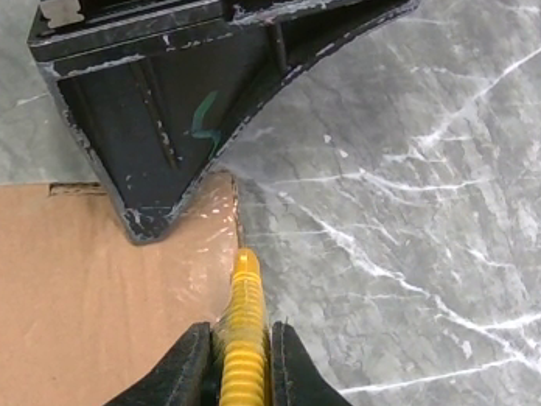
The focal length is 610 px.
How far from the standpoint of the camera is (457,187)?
321mm

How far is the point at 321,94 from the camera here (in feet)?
1.00

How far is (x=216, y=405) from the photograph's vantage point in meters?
0.12

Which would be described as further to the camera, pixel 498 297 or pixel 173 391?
pixel 498 297

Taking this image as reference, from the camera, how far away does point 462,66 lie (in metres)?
0.33

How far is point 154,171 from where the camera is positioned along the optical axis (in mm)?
195

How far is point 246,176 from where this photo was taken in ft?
0.95

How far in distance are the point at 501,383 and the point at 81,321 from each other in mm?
228

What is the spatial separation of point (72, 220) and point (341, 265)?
140 mm

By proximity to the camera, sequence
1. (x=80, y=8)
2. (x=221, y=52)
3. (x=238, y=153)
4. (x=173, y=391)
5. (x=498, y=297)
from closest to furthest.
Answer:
1. (x=173, y=391)
2. (x=80, y=8)
3. (x=221, y=52)
4. (x=238, y=153)
5. (x=498, y=297)

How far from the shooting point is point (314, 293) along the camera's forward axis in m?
0.30

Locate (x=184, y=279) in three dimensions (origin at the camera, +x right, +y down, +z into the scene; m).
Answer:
(-0.031, 0.028, 0.219)

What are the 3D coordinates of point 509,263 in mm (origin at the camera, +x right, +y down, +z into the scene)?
(128, 33, 327)

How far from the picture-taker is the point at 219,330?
0.14m

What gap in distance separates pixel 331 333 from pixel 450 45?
6.30 inches

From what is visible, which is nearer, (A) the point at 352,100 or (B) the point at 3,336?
(B) the point at 3,336

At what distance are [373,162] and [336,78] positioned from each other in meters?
0.04

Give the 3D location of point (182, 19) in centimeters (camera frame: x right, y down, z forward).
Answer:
(-2.2, -4.5, 15.4)

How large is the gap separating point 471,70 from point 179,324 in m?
0.21

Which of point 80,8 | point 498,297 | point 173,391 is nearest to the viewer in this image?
point 173,391

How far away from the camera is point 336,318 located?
0.30 m

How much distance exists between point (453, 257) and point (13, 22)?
0.24 m
